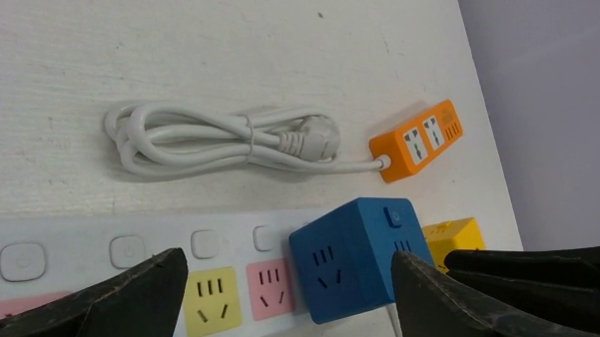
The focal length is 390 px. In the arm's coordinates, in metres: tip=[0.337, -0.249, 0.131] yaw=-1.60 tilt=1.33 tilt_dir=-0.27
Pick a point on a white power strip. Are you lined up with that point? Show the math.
White power strip: at (45, 258)
Going straight down, the gripper lands at: (160, 290)
Error right in the image ≈ -0.064 m
Error up in the image ≈ 0.002 m
Image right, in the arm's axes = (cos(yaw), sin(yaw)) = (cos(-1.60), sin(-1.60)) = (-0.029, -1.000)
Image up, in the arm's axes = (-sin(yaw), cos(yaw)) = (1.000, -0.029)
Move = error right × image right + error up × image up = -0.064 × (-0.029, -1.000) + 0.002 × (1.000, -0.029) = (0.004, 0.064) m
Goal = tip + move = (0.337, -0.249) + (0.004, 0.064) = (0.341, -0.185) m
Length of the move = √(0.004² + 0.064²) = 0.064 m
Lined up (within 0.02 m)? 0.064 ≥ 0.02, so no
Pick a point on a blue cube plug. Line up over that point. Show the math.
Blue cube plug: at (342, 251)
Going straight down, the gripper lands at: (160, 290)
Error right in the image ≈ 0.066 m
Error up in the image ≈ 0.020 m
Image right, in the arm's axes = (cos(yaw), sin(yaw)) = (cos(-1.60), sin(-1.60)) = (-0.029, -1.000)
Image up, in the arm's axes = (-sin(yaw), cos(yaw)) = (1.000, -0.029)
Move = error right × image right + error up × image up = 0.066 × (-0.029, -1.000) + 0.020 × (1.000, -0.029) = (0.018, -0.067) m
Goal = tip + move = (0.337, -0.249) + (0.018, -0.067) = (0.355, -0.316) m
Length of the move = √(0.018² + (-0.067)²) = 0.069 m
Lined up to begin with (within 0.02 m)? 0.069 ≥ 0.02, so no
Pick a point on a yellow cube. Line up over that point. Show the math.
Yellow cube: at (444, 236)
Going straight down, the gripper lands at: (160, 290)
Error right in the image ≈ 0.244 m
Error up in the image ≈ 0.071 m
Image right, in the arm's axes = (cos(yaw), sin(yaw)) = (cos(-1.60), sin(-1.60)) = (-0.029, -1.000)
Image up, in the arm's axes = (-sin(yaw), cos(yaw)) = (1.000, -0.029)
Move = error right × image right + error up × image up = 0.244 × (-0.029, -1.000) + 0.071 × (1.000, -0.029) = (0.064, -0.246) m
Goal = tip + move = (0.337, -0.249) + (0.064, -0.246) = (0.401, -0.495) m
Length of the move = √(0.064² + (-0.246)²) = 0.254 m
Lined up to begin with (within 0.02 m)? 0.254 ≥ 0.02, so no
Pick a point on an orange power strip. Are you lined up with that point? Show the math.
Orange power strip: at (411, 146)
Going straight down, the gripper lands at: (160, 290)
Error right in the image ≈ 0.219 m
Error up in the image ≈ 0.162 m
Image right, in the arm's axes = (cos(yaw), sin(yaw)) = (cos(-1.60), sin(-1.60)) = (-0.029, -1.000)
Image up, in the arm's axes = (-sin(yaw), cos(yaw)) = (1.000, -0.029)
Move = error right × image right + error up × image up = 0.219 × (-0.029, -1.000) + 0.162 × (1.000, -0.029) = (0.156, -0.224) m
Goal = tip + move = (0.337, -0.249) + (0.156, -0.224) = (0.493, -0.473) m
Length of the move = √(0.156² + (-0.224)²) = 0.273 m
Lined up (within 0.02 m)? 0.273 ≥ 0.02, so no
